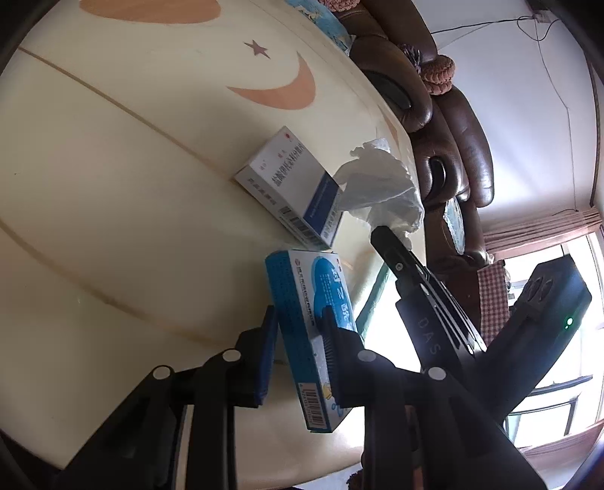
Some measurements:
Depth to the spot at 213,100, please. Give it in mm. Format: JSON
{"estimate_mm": 143}

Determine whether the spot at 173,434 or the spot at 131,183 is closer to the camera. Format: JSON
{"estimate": "spot at 173,434"}

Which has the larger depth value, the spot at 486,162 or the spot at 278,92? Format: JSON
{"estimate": "spot at 486,162"}

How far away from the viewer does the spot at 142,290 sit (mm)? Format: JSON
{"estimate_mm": 97}

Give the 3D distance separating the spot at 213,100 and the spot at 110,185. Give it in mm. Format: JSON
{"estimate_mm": 105}

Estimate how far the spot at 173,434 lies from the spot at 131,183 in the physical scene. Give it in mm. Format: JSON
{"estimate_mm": 120}

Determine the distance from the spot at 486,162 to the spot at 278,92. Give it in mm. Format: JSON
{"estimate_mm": 2128}

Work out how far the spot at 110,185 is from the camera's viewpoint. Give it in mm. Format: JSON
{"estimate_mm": 89}

